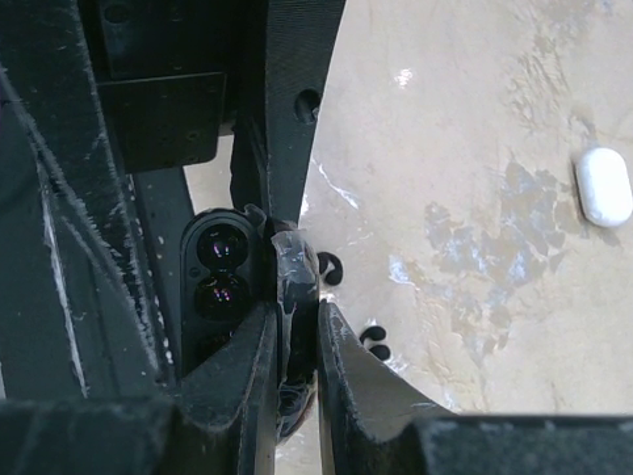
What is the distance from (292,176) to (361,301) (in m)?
0.256

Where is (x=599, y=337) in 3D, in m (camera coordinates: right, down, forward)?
(0.229, 0.082, 0.419)

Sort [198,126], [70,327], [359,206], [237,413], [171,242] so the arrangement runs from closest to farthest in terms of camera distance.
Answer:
[237,413], [198,126], [70,327], [171,242], [359,206]

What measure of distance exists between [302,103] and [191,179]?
0.265 meters

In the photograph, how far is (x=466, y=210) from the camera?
42.4 cm

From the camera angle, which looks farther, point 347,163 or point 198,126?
point 347,163

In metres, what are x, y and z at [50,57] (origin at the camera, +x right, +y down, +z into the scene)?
(-0.058, -0.040, 0.112)

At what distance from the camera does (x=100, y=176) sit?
129 millimetres

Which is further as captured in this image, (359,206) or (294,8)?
(359,206)

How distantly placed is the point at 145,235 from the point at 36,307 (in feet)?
0.292

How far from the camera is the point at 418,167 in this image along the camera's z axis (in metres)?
0.425

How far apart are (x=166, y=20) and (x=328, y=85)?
1.000 ft

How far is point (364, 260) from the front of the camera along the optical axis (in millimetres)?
401

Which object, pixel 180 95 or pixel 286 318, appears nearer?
pixel 286 318

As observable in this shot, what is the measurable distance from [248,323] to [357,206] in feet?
0.975

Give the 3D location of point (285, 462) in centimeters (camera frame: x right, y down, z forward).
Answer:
(-2.2, 16.0, 36.2)

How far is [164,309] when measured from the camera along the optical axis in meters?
0.367

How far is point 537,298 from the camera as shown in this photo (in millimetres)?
418

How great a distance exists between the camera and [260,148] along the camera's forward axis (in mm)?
147

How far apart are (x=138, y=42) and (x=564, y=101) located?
42.4 cm

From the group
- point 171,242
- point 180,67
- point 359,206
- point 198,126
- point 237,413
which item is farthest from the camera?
point 359,206

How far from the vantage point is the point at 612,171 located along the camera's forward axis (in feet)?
1.395

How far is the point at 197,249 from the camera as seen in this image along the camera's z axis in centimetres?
14.5
